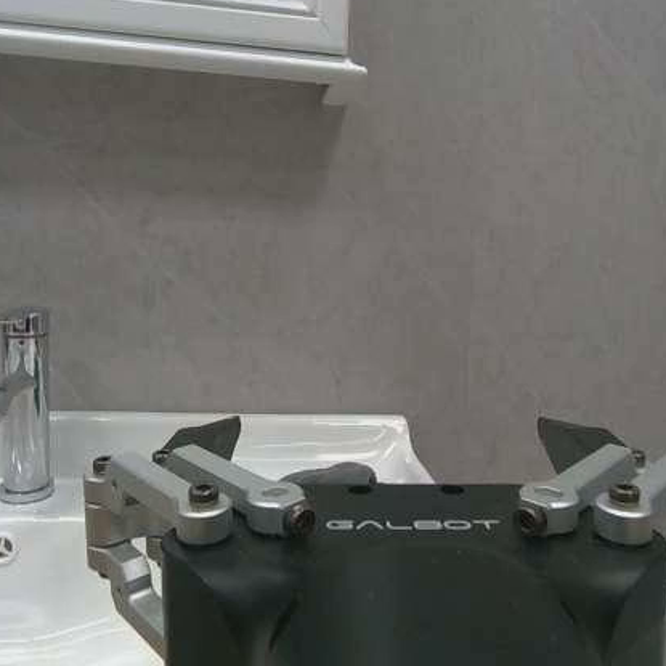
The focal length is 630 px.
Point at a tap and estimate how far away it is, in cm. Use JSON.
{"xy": [2, 405], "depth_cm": 53.1}
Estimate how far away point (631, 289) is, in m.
0.806
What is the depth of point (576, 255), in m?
0.790
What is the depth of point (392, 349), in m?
0.756
